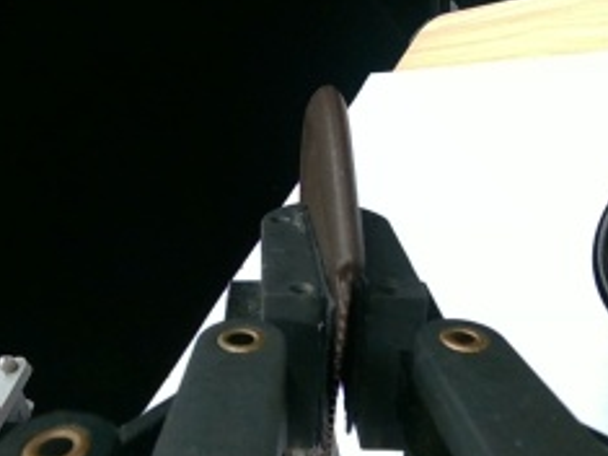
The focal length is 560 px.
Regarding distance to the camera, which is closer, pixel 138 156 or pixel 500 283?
pixel 500 283

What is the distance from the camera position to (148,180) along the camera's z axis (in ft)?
3.953

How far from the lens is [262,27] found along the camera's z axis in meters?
1.296

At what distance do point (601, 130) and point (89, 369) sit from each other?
1.142 metres

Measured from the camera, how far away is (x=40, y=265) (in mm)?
1112

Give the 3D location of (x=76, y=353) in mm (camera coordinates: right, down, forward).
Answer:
(-490, 270, 1187)

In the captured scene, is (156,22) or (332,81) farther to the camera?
(332,81)

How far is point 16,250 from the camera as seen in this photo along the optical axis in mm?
1081

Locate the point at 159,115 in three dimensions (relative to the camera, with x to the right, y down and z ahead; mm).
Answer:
(-313, -243, 1192)

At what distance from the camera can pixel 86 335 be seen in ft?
3.918

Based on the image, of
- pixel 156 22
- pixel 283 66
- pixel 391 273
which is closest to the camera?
pixel 391 273

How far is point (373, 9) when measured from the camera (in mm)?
1477

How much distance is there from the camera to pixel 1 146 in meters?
1.027

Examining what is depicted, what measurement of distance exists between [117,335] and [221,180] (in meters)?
0.421

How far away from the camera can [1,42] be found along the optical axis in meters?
0.989

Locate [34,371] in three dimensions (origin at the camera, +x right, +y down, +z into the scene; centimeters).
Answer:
(-56.2, 30.0, 114.6)

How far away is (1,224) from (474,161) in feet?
3.150

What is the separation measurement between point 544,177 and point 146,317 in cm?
106.7

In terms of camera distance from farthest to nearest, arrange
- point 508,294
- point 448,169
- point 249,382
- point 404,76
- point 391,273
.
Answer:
point 404,76, point 448,169, point 508,294, point 391,273, point 249,382

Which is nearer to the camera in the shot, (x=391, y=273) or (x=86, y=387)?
(x=391, y=273)

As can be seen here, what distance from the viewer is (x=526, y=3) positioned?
0.502 metres

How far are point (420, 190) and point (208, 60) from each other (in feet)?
3.029

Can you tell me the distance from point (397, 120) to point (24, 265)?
0.889 m
